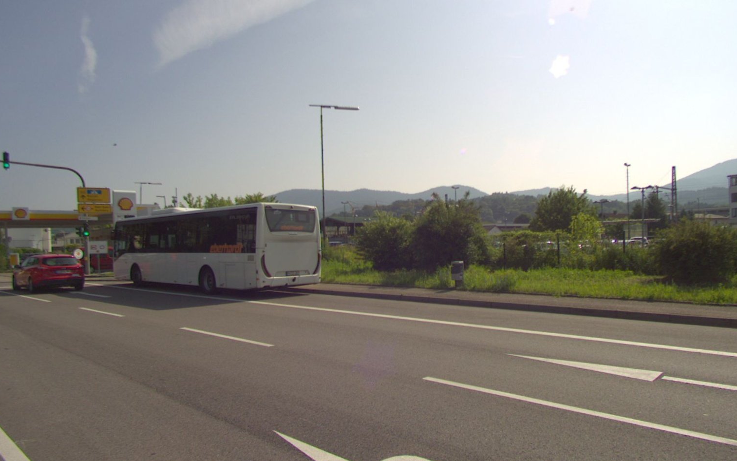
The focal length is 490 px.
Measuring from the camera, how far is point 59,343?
8397 millimetres

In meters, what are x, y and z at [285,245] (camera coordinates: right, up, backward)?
(-2.64, -0.46, -15.67)

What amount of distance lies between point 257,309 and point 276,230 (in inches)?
124

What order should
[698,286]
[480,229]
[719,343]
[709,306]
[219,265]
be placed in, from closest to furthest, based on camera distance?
[719,343], [709,306], [698,286], [219,265], [480,229]

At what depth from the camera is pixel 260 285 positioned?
49.1ft

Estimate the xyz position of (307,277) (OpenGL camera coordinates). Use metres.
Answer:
(-2.01, -1.51, -16.31)

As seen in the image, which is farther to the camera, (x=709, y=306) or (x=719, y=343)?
(x=709, y=306)

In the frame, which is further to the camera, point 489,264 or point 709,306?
point 489,264

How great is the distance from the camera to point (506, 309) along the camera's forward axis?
1176cm

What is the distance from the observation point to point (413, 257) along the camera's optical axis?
883 inches

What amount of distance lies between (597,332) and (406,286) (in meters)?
8.20

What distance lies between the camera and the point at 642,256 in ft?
45.0

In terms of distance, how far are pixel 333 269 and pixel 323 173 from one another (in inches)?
419

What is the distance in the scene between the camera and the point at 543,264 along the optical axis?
1909cm

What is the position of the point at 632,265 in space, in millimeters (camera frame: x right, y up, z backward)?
(8978, -1154, -16103)

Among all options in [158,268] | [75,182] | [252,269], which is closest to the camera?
[252,269]

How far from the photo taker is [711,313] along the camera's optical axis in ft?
30.6

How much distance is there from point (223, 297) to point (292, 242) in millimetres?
3144

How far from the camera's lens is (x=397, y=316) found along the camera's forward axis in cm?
1099

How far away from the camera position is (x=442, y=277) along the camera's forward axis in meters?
16.1

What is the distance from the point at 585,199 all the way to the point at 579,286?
28398 millimetres

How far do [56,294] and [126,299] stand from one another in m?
5.45
